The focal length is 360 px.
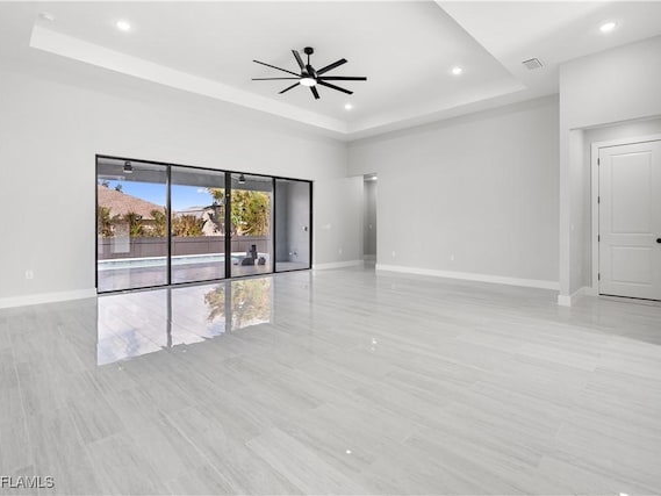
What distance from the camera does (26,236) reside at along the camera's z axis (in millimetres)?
5336

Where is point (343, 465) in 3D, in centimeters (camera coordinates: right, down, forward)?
(6, 100, 166)

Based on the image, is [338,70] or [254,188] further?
[254,188]

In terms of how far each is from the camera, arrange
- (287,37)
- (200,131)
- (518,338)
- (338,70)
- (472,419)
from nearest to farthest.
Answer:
(472,419)
(518,338)
(287,37)
(338,70)
(200,131)

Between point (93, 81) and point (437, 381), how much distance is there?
6340 mm

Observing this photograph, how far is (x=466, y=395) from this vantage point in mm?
2296

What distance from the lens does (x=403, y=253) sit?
864cm

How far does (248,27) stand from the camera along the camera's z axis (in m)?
4.61

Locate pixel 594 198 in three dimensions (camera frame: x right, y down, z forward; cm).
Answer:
(418, -79, 555)

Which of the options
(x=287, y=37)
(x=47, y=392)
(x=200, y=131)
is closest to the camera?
(x=47, y=392)

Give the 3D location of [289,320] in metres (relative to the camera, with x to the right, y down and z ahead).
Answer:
(-0.46, 0.84, 4.24)

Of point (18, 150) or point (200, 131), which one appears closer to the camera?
point (18, 150)

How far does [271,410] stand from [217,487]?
2.10 ft

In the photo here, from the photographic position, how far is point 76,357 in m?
3.09

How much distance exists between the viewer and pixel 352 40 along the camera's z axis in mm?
4868

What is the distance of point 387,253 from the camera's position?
900 centimetres

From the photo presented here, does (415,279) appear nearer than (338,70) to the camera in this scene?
No

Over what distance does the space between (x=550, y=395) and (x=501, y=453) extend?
834 millimetres

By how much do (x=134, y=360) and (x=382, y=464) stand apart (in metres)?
2.28

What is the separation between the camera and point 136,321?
4.28 m

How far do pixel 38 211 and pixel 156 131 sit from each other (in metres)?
2.20

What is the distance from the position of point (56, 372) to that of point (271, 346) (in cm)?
159

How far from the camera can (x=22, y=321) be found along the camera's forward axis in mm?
4345
